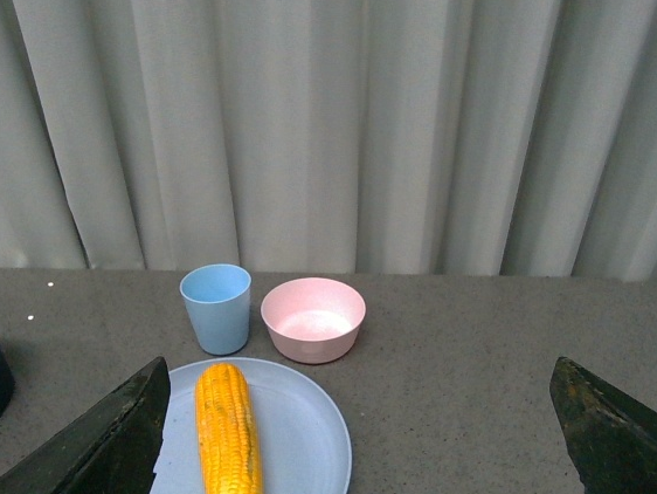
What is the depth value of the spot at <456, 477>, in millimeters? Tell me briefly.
Along the camera's viewing axis, the spot at <456, 477> is 393 millimeters out.
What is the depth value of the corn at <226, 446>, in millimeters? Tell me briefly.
Along the camera's viewing axis, the corn at <226, 446> is 361 millimeters out.
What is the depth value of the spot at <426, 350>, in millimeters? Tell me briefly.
Along the camera's viewing axis, the spot at <426, 350> is 537 millimeters out.
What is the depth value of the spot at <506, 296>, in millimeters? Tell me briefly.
Along the camera's viewing axis, the spot at <506, 296> is 633 millimeters out.
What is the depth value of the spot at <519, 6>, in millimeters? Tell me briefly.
Along the camera's viewing axis, the spot at <519, 6> is 530 millimeters out.
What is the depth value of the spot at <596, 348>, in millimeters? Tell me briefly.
Along the camera's viewing axis, the spot at <596, 348> is 545 millimeters out.
